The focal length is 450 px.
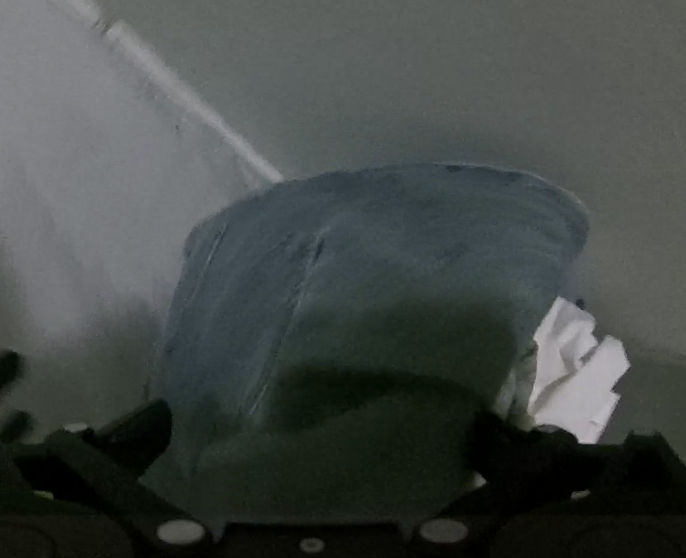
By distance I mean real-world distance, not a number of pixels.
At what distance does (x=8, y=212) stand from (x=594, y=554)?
39.4 centimetres

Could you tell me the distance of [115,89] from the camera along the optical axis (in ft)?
1.033

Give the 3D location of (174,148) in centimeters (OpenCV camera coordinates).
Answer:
(-14.1, -11.1, 34.8)

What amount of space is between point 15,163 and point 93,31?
13.0cm

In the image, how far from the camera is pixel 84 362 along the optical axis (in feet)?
1.088

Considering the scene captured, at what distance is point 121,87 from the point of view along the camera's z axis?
1.042 ft

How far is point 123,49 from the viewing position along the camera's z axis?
311 millimetres

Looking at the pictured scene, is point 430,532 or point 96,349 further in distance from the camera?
point 96,349

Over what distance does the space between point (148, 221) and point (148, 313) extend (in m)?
0.079

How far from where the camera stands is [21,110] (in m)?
0.276

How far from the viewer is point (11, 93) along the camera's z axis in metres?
0.268

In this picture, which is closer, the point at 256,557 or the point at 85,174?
the point at 256,557

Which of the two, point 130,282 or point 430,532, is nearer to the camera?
point 430,532

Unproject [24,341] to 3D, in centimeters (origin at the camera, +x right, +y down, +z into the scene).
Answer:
(-26.2, 5.1, 29.8)

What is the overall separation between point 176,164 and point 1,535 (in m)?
0.350

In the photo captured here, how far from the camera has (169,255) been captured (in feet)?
1.179

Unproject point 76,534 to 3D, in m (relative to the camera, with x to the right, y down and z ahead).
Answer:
(-0.036, 0.035, 0.046)

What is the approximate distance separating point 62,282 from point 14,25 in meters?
0.235

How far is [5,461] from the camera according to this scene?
0.063 metres

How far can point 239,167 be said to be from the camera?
1.228 feet

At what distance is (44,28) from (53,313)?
0.812ft
